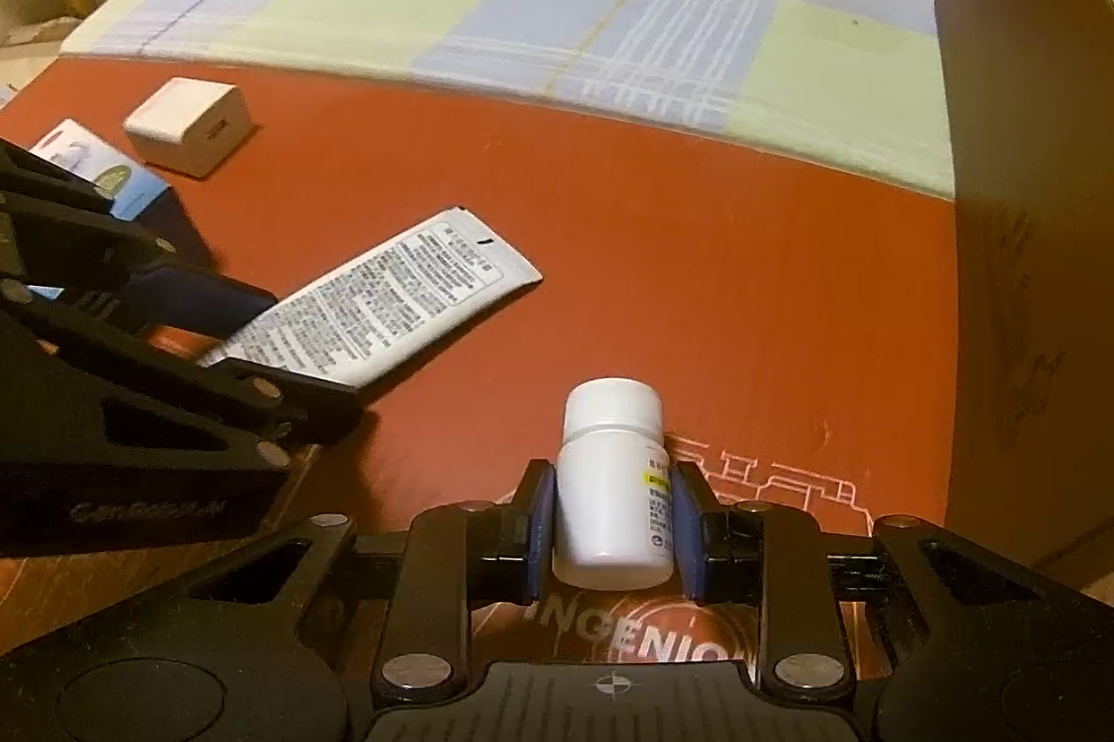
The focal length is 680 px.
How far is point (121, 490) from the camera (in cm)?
7.6
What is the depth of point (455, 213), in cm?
22.4
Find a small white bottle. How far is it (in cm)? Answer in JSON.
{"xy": [612, 487], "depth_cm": 12.7}
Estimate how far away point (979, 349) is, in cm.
17.5
